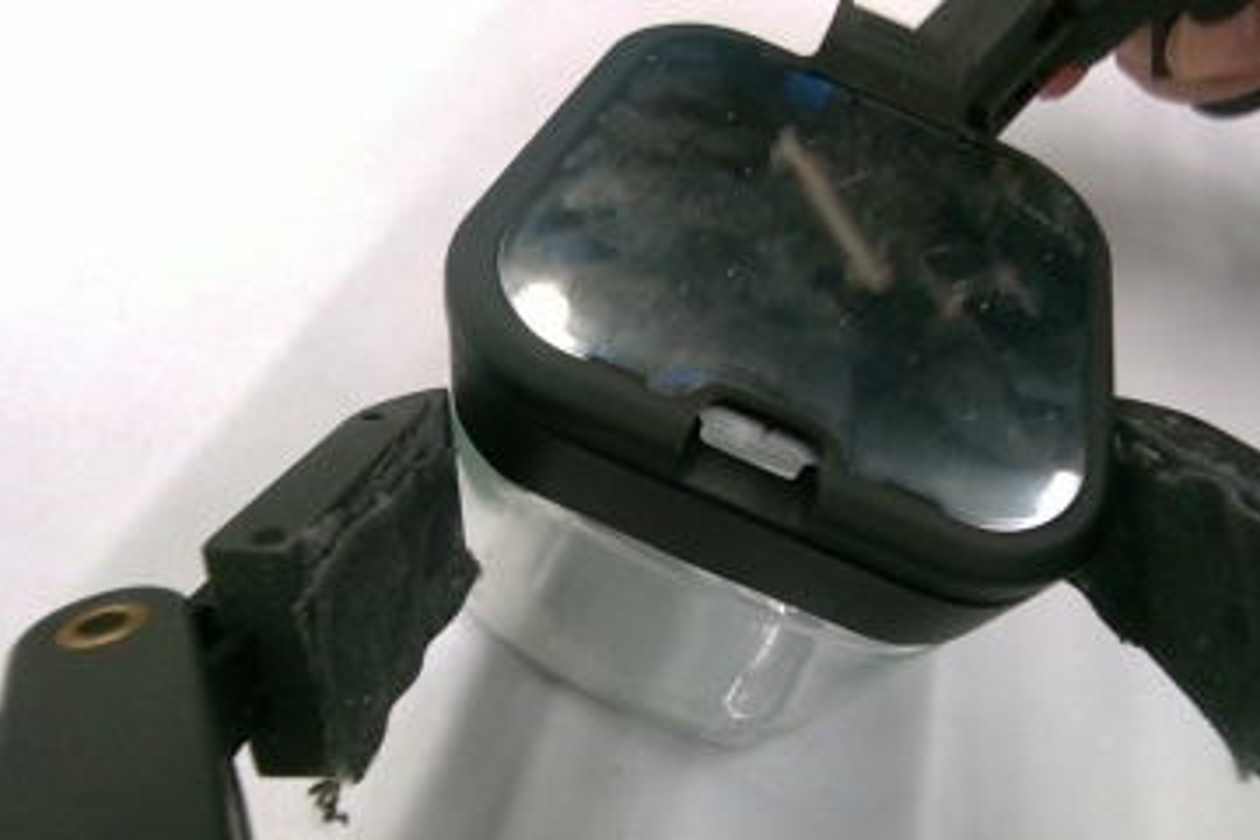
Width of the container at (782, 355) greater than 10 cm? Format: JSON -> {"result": false}
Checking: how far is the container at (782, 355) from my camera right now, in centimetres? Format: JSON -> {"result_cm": 8.0}
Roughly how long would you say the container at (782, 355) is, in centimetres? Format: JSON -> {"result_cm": 10.3}
